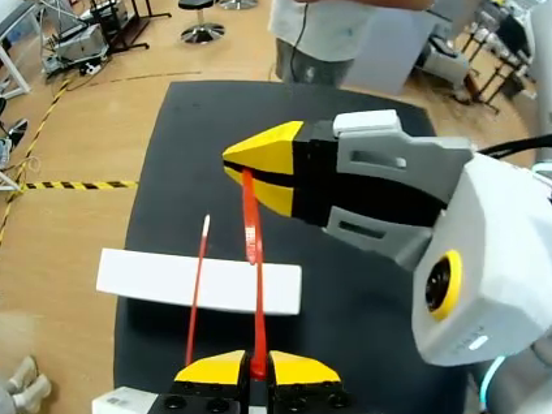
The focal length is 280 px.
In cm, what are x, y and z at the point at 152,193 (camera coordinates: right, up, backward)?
(-23.3, 3.0, -48.9)

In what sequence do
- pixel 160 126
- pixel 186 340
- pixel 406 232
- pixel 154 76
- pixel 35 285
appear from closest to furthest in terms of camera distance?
pixel 406 232, pixel 186 340, pixel 160 126, pixel 35 285, pixel 154 76

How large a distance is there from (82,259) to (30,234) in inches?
19.35

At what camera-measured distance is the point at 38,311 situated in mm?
999

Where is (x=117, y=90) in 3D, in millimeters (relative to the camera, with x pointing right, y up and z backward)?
(-1125, 882, -1643)

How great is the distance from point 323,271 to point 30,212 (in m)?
1.784

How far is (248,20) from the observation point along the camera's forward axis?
2.101 m

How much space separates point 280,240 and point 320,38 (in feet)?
1.720

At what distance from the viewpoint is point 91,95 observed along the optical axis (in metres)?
1.625

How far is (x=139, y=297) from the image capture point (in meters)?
0.311

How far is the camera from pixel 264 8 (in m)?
2.240

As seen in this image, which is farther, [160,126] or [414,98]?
[414,98]

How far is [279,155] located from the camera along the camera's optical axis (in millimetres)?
137

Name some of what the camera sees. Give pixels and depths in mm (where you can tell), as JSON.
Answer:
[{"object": "tape", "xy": [258, 302]}, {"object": "white box", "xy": [146, 276], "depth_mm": 323}]

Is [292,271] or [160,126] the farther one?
[160,126]

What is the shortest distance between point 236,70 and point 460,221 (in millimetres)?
1953

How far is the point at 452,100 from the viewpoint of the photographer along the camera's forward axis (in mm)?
1917

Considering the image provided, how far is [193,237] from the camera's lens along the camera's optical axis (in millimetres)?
461
